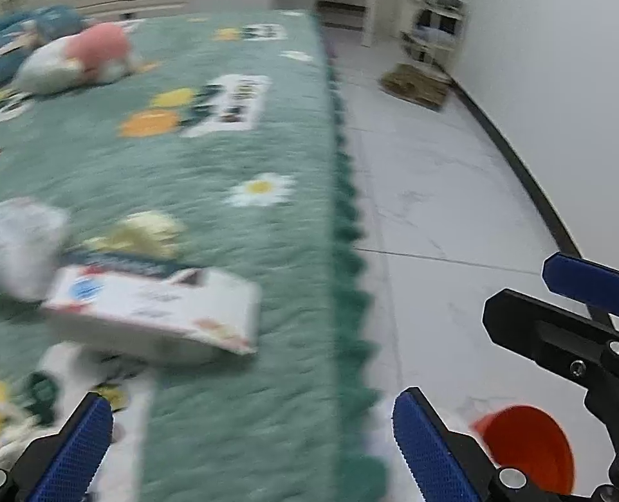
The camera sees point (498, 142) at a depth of 187.4 centimetres.
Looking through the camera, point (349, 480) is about 21.0 centimetres away.
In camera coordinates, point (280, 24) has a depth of 109.7 centimetres.
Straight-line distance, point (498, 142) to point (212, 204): 192.6 centimetres.
